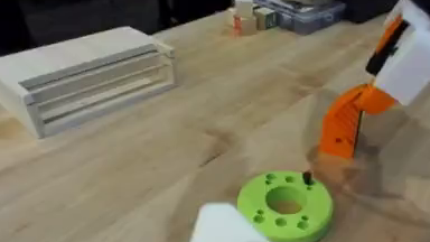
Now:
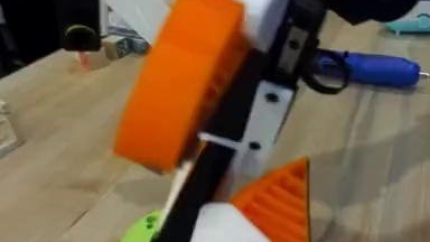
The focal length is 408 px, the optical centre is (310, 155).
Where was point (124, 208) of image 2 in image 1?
[248, 162]
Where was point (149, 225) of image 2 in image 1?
[268, 181]
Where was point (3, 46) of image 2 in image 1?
[166, 4]
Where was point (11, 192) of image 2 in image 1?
[162, 124]
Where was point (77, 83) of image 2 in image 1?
[227, 45]
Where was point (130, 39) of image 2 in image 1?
[279, 14]
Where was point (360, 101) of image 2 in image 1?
out of view
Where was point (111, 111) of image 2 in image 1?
[251, 75]
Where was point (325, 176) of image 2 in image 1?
out of view
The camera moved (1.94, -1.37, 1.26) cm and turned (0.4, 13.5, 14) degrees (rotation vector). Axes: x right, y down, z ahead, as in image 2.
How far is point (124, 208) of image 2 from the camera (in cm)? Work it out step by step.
In image 1: (248, 162)
Lens distortion: small
Without the rotation = (248, 162) rotated by (-0.4, -13.5, -14) degrees = (149, 193)
Disparity in x = 149 - 124 = 25 px
Pixels from centre = 149 - 310 = -161 px
Depth = (focal length · move right - pixels from centre · move ahead) / disparity = (408 · 1.94 - (-161) · 1.26) / 25 = (791.52 - (-202.86)) / 25 = 994.38 / 25 = 39.8 cm
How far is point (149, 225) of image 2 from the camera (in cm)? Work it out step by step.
In image 1: (268, 181)
Lens distortion: small
Without the rotation = (268, 181) rotated by (-0.4, -13.5, -14) degrees = (176, 207)
Disparity in x = 176 - 149 = 27 px
Pixels from centre = 176 - 310 = -134 px
Depth = (focal length · move right - pixels from centre · move ahead) / disparity = (408 · 1.94 - (-134) · 1.26) / 27 = (791.52 - (-168.84)) / 27 = 960.36 / 27 = 35.6 cm
